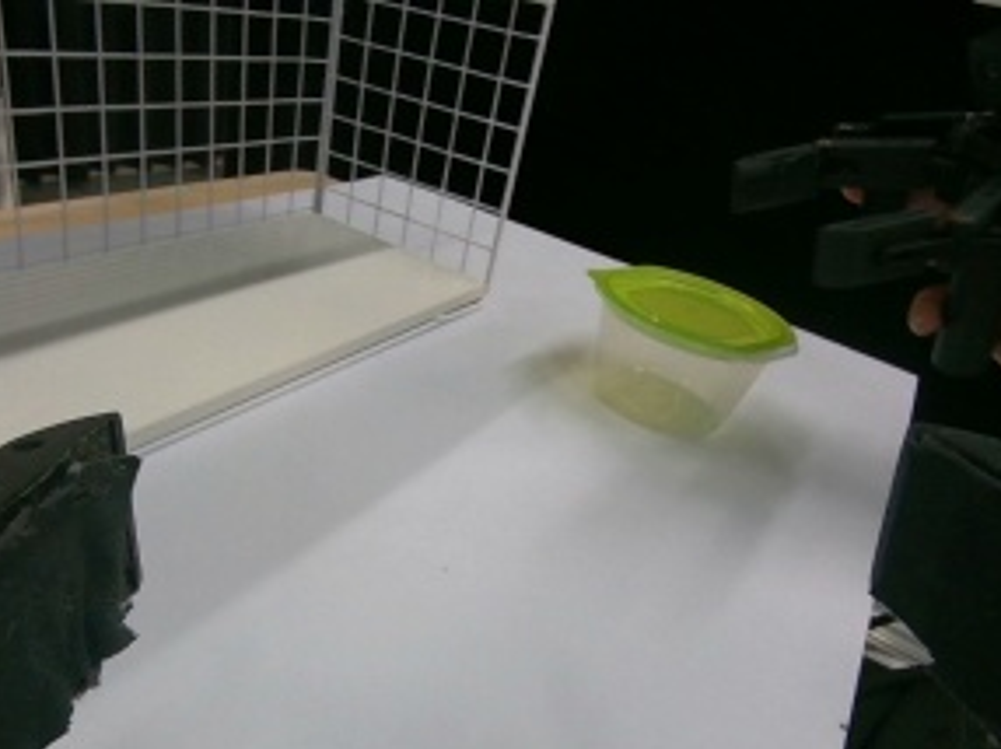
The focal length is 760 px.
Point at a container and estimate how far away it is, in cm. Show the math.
Location: (687, 348)
Edge pixels: (596, 351), (796, 351)
Apparent size = 796 - 596 = 200 px
True size: about 10.2 cm
Distance from the camera = focal length * true size / apparent size = 760 * 10.2 / 200 = 38.8 cm
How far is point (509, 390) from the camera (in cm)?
42.1
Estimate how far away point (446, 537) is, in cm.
30.4
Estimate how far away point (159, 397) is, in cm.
32.3
